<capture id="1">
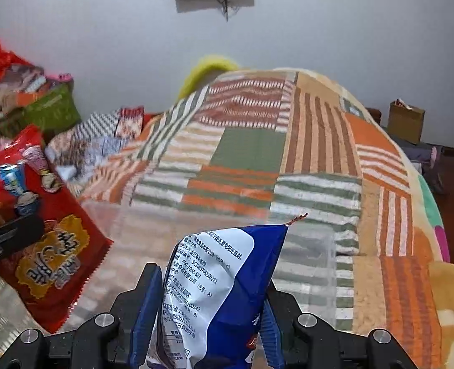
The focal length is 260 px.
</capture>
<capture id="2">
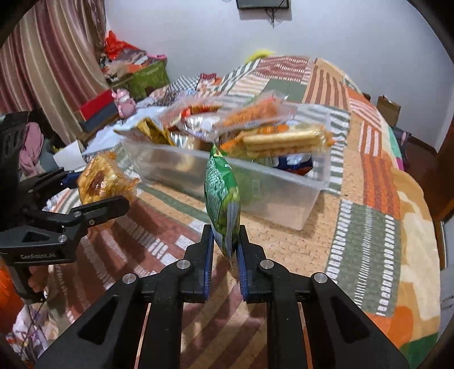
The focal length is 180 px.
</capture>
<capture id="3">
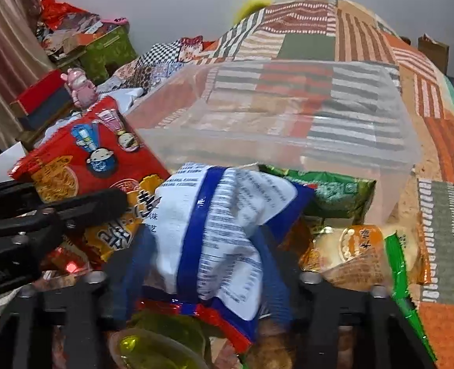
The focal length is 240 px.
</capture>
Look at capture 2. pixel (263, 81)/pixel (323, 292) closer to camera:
pixel (323, 292)
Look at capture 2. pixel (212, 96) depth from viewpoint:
425 mm
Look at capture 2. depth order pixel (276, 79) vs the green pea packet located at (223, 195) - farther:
pixel (276, 79)
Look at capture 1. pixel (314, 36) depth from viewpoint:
1178 mm
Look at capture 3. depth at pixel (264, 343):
103 mm
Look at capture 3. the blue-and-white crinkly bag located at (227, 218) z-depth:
103 mm
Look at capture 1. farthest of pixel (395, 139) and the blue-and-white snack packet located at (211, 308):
pixel (395, 139)
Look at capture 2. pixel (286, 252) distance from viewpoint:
151 mm
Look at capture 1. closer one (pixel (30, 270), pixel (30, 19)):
pixel (30, 270)
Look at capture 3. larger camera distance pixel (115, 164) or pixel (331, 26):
pixel (331, 26)
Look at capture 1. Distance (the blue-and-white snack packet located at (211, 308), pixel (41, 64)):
2048 mm
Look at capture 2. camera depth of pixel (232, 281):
136 mm
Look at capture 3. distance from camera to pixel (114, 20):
1366 mm
